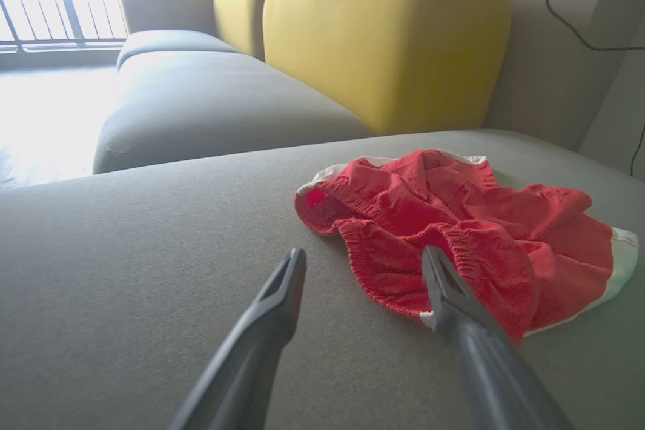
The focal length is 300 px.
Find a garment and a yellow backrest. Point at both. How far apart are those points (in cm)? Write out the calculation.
Garment: at (544, 262), depth ≈ 21.1 cm
Yellow backrest: at (401, 58), depth ≈ 64.4 cm
Offset in the image plane ≈ 36.9 cm
Depth offset = 64.4 − 21.1 = 43.3 cm
Total distance = √(offset in the image plane² + depth offset²) = √(36.9² + 43.3²) = 56.9 cm
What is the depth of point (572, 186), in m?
0.414
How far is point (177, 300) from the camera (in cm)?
20.1
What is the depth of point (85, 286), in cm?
20.4
